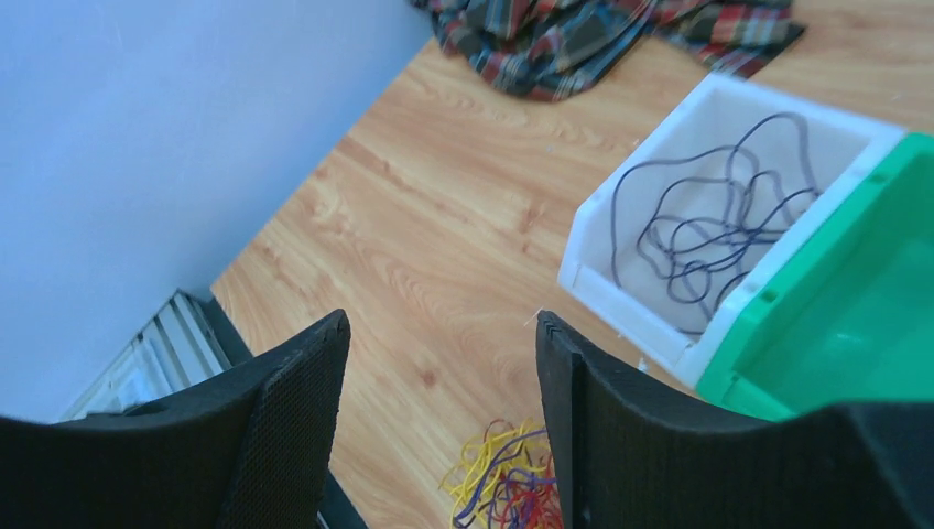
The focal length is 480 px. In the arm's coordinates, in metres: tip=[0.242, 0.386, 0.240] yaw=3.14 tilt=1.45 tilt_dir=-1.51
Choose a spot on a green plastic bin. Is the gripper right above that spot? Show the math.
Green plastic bin: pixel (828, 342)
Where the gripper would land: (592, 453)
Gap right in the picture ≈ 0.156 m
Gap up in the picture ≈ 0.052 m
Picture right, in the arm's axes = (cos(yaw), sin(yaw)) = (cos(3.14), sin(3.14)) = (-1.000, 0.002)
Picture up, in the arm's axes = (-sin(yaw), cos(yaw)) = (-0.002, -1.000)
Move = gap right * picture right + gap up * picture up = 0.156 * (-1.000, 0.002) + 0.052 * (-0.002, -1.000) = (-0.156, -0.052) m
Target = tip + move = (0.242, 0.386) + (-0.156, -0.052) = (0.086, 0.334) m
Length of the move = sqrt((-0.156)^2 + (-0.052)^2) = 0.164 m
Lined up (within 0.02 m)? 0.164 >= 0.02, so no
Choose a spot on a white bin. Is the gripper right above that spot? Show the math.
White bin: pixel (850, 140)
Where the gripper would land: (592, 453)
Gap right in the picture ≈ 0.188 m
Gap up in the picture ≈ 0.144 m
Picture right, in the arm's axes = (cos(yaw), sin(yaw)) = (cos(3.14), sin(3.14)) = (-1.000, 0.002)
Picture up, in the arm's axes = (-sin(yaw), cos(yaw)) = (-0.002, -1.000)
Move = gap right * picture right + gap up * picture up = 0.188 * (-1.000, 0.002) + 0.144 * (-0.002, -1.000) = (-0.188, -0.144) m
Target = tip + move = (0.242, 0.386) + (-0.188, -0.144) = (0.054, 0.242) m
Length of the move = sqrt((-0.188)^2 + (-0.144)^2) = 0.237 m
Lined up (within 0.02 m)? 0.237 >= 0.02, so no
